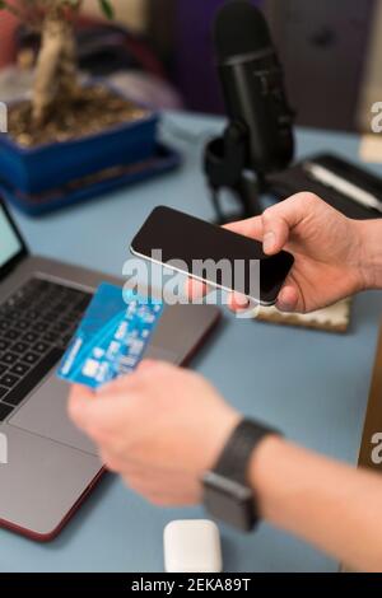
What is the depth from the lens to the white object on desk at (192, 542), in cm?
59.0
